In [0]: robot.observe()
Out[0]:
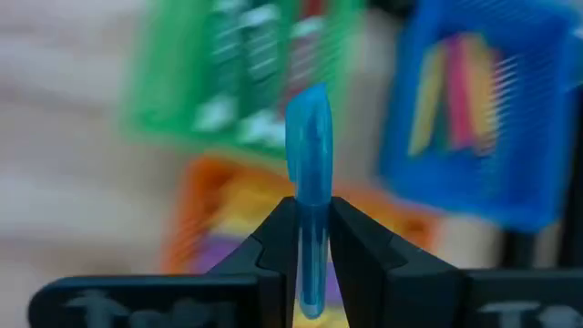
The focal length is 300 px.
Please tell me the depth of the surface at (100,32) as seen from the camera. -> approximately 0.213 metres
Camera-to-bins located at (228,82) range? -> approximately 0.206 metres
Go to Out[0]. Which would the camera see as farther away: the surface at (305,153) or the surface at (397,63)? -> the surface at (397,63)
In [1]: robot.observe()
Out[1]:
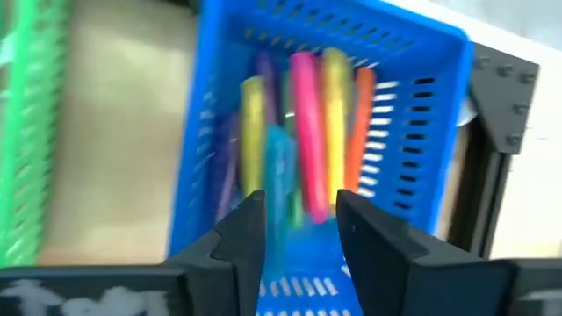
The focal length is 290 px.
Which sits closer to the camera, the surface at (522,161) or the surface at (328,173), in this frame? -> the surface at (328,173)
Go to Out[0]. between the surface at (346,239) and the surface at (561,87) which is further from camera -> the surface at (561,87)
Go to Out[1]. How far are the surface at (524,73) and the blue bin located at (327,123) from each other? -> approximately 0.145 metres
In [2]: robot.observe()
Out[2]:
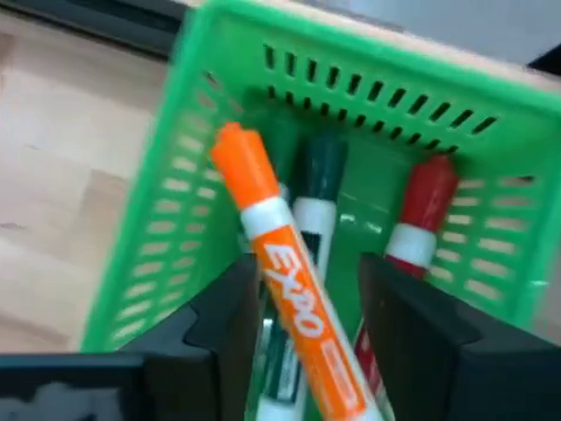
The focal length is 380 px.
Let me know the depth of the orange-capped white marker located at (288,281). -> approximately 0.122 metres
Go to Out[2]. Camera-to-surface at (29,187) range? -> approximately 0.165 metres
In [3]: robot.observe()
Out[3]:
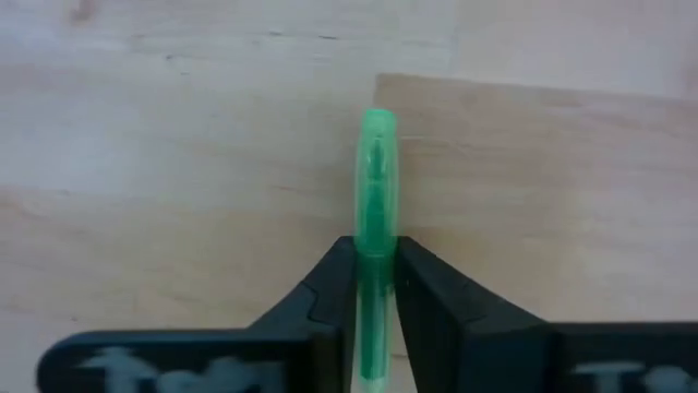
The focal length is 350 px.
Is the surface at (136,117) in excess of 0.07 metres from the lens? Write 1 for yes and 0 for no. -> 1
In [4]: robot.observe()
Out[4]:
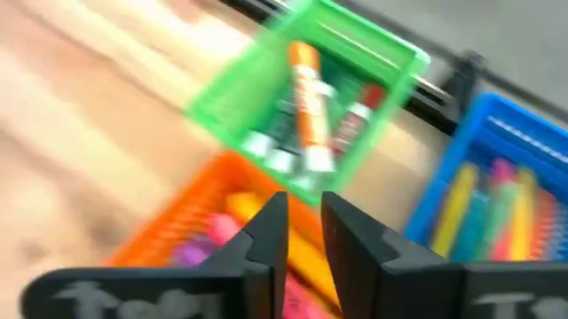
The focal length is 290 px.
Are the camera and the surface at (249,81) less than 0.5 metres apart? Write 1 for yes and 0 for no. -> 1
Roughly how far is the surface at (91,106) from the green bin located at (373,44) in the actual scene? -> approximately 0.248 metres
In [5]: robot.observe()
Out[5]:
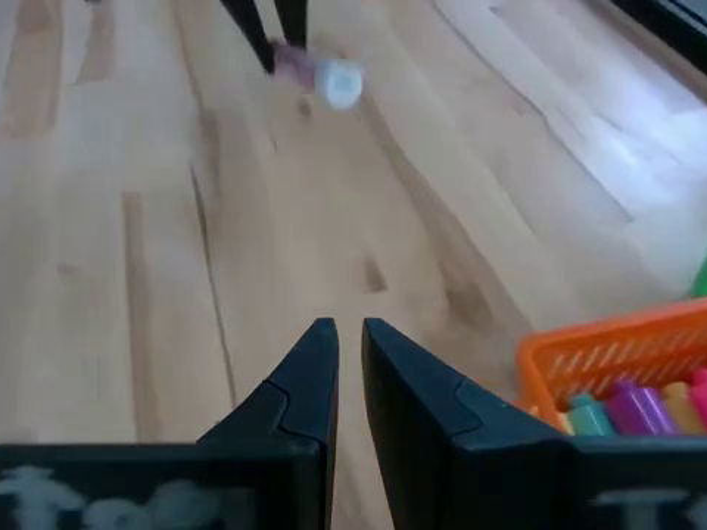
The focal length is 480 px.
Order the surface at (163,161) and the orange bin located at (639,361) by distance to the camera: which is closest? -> the orange bin located at (639,361)
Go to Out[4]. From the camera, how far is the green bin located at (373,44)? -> approximately 0.237 metres
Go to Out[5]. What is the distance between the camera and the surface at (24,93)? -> approximately 0.336 metres
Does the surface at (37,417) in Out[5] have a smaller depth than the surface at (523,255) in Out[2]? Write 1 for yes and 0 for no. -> 0
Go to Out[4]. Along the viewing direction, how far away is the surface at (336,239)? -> approximately 0.088 metres
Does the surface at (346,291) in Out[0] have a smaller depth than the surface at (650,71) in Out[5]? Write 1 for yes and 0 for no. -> 1
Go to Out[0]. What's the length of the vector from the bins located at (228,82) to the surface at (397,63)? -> approximately 0.135 metres
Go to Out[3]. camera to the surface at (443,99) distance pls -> approximately 0.098 metres
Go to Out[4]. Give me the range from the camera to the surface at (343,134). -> approximately 0.232 metres
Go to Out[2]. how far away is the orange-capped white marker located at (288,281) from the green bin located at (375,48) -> approximately 0.073 metres
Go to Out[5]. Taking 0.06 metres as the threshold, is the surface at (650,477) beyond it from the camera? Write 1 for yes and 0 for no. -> 0
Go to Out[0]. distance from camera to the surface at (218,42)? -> approximately 0.206 metres
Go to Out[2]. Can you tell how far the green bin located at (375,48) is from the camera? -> approximately 0.101 metres
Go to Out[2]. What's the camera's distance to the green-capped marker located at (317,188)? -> approximately 0.141 metres
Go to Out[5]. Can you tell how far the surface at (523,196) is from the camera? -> approximately 0.285 metres
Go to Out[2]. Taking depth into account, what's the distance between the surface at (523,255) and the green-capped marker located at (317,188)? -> approximately 0.068 metres
